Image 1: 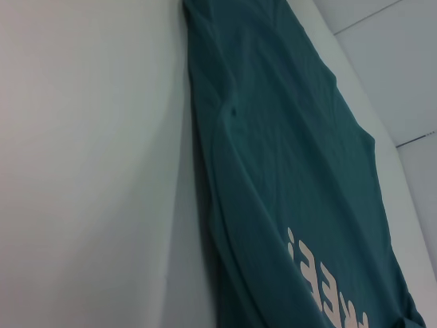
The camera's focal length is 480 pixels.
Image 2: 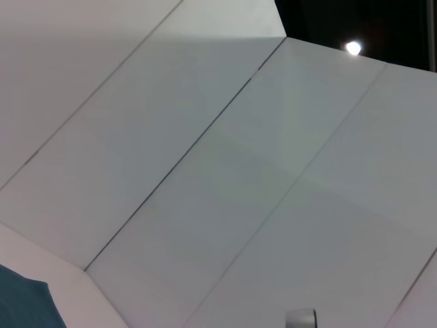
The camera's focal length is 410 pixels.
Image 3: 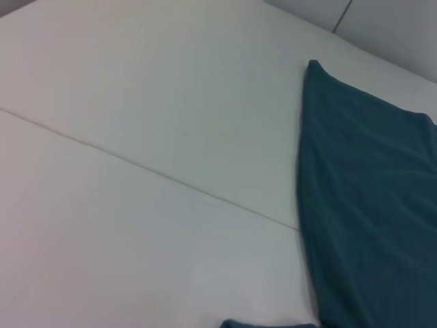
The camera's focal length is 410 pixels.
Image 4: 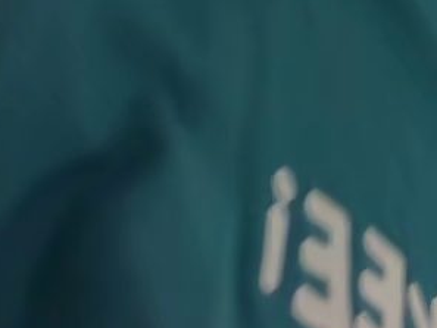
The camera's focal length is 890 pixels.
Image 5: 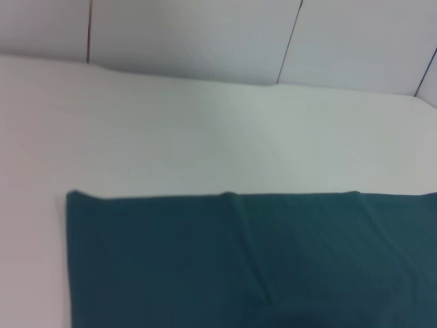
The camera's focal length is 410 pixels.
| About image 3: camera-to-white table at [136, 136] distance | 0.333 m |
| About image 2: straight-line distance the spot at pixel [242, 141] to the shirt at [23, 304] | 0.761 m |
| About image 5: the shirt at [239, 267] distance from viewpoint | 0.409 m |
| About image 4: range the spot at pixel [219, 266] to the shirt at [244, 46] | 0.095 m |
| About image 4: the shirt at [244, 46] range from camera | 0.339 m |
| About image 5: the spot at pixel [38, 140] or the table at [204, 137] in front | the spot at pixel [38, 140] |
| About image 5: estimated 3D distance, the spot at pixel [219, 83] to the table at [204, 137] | 0.226 m |
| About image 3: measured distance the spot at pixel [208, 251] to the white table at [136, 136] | 0.117 m |
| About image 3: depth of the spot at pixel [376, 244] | 0.337 m |
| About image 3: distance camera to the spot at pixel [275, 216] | 0.321 m |
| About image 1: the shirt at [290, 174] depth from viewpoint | 0.442 m |
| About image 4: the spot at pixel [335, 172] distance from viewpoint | 0.368 m |
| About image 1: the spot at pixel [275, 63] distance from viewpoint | 0.535 m |
